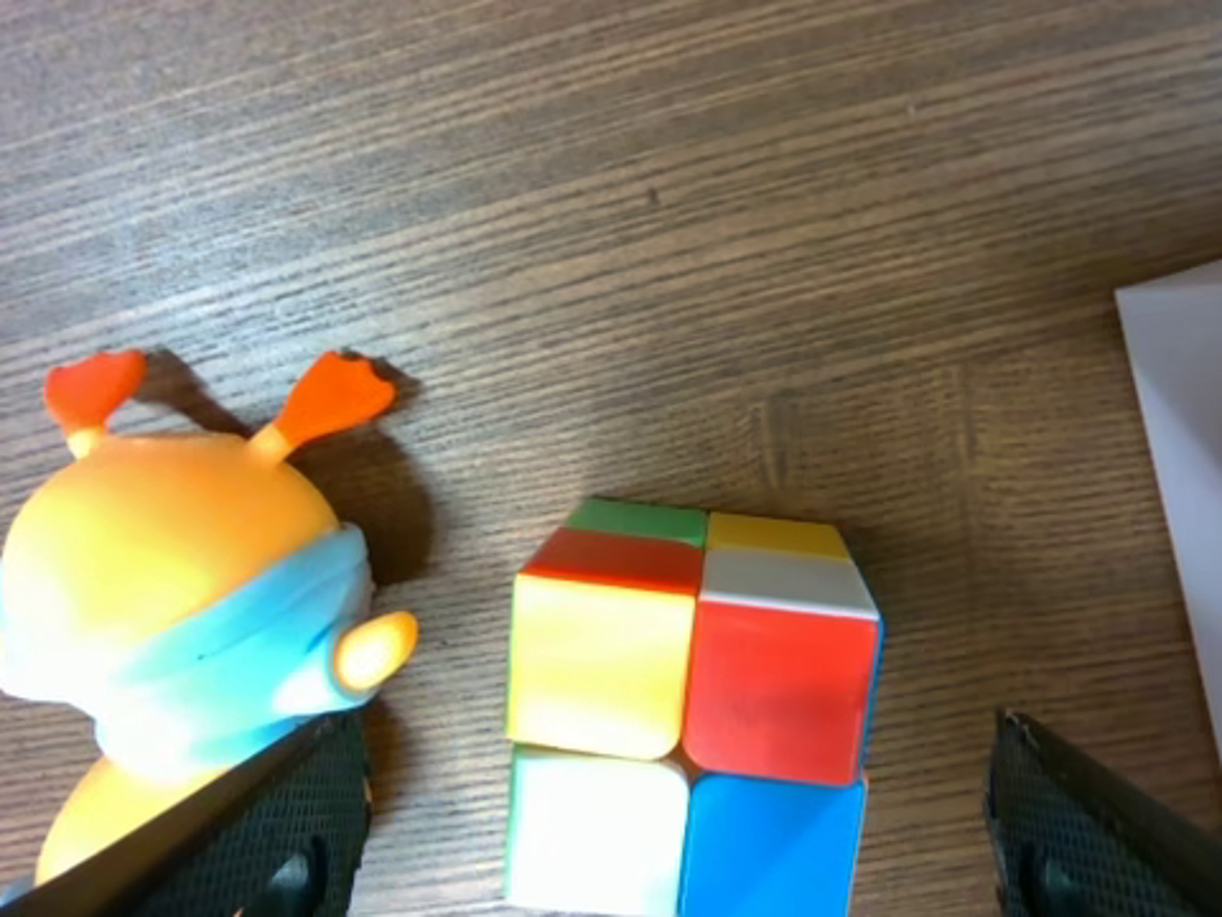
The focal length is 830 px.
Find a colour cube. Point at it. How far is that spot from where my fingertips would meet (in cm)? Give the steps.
Where the fingertips would meet: at (672, 753), depth ≈ 9.5 cm
Colour cube: at (693, 625), depth ≈ 11.0 cm
Ahead = object depth - fingertip depth = 11.0 - 9.5 = 1.5 cm
Right of the fingertips ≈ 0.3 cm
Down from the fingertips ≈ -1.2 cm
Straight-line distance = sqrt(ahead^2 + right^2 + down^2) = sqrt(1.5^2 + 0.3^2 + (-1.2)^2) = 1.9 cm
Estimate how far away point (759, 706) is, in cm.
11.2
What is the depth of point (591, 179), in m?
0.15
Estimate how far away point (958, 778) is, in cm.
16.8
